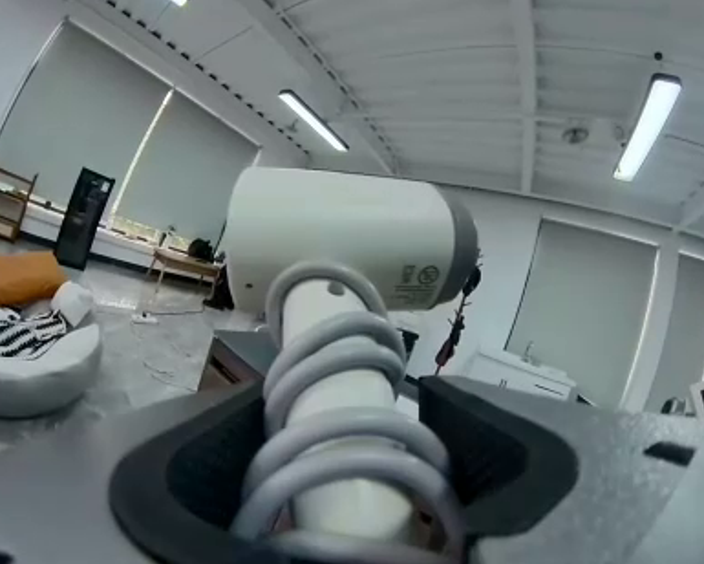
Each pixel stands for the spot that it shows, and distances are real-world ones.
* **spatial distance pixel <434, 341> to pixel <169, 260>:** 3.48 metres.
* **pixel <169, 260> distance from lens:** 3.05 metres.
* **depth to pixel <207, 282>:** 4.09 metres.
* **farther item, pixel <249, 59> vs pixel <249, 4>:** Pixel <249, 59>.
